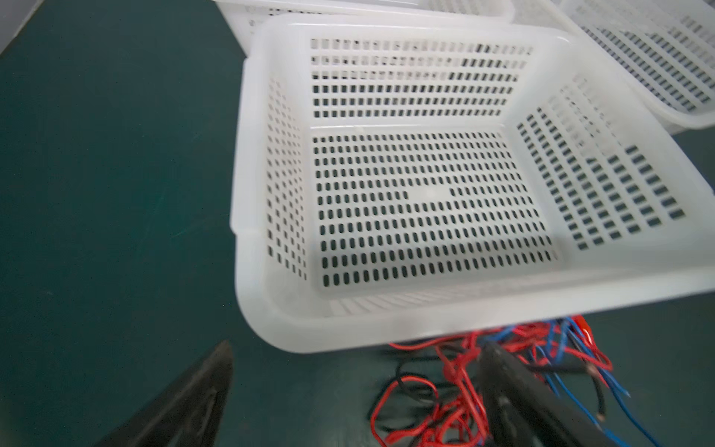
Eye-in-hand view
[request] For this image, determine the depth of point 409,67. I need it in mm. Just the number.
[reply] 276
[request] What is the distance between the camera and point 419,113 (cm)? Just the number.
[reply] 32.0
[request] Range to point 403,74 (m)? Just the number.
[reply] 0.281
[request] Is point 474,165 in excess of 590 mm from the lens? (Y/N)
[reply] N
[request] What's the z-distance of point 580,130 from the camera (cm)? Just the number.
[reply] 27.1
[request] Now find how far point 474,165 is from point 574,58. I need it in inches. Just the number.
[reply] 5.7
